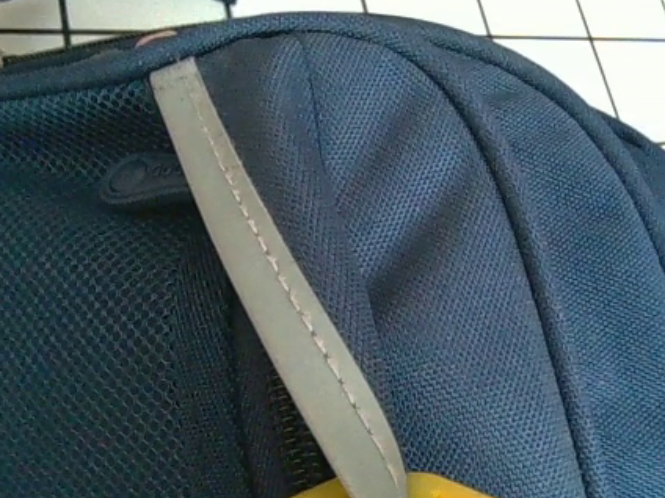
From this vantage point, how far off is the point at (461, 324) (mm)? A rough figure will do.
Around 104 mm.
Distance, the point at (350, 367) to the point at (391, 348) (mm)? A rough figure will do.
Around 24 mm.
How far does the point at (497, 224) lie from the point of view of this shot (mm)? A rough figure will do.
Around 115 mm.
Find the depth of the point at (391, 348). Give it in mm. A rough figure will do.
Around 101 mm.
What's the camera's distance to the point at (604, 21) (mm)? A rough figure will do.
Around 526 mm.
